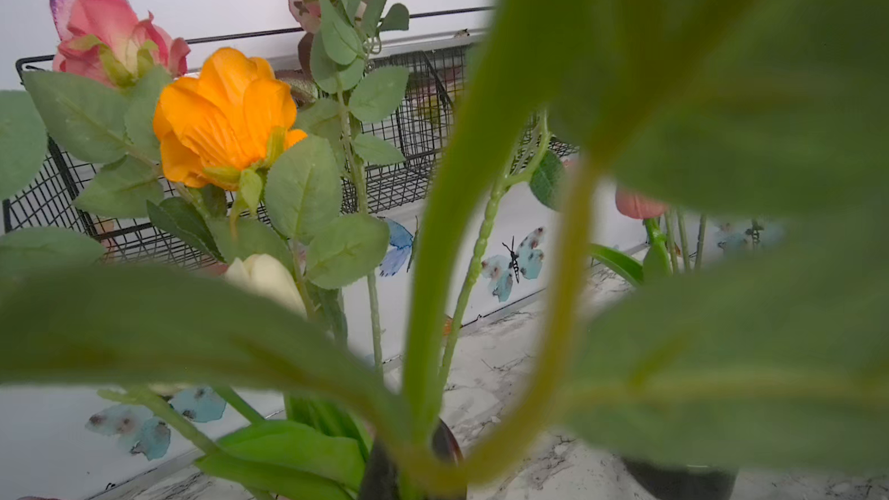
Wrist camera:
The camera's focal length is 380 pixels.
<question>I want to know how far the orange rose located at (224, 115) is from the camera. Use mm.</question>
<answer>185 mm.</answer>
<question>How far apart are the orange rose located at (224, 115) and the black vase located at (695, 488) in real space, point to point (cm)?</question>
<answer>46.9 cm.</answer>
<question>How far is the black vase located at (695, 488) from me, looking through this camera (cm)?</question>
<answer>33.9 cm.</answer>
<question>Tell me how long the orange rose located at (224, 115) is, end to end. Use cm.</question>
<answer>7.1 cm.</answer>
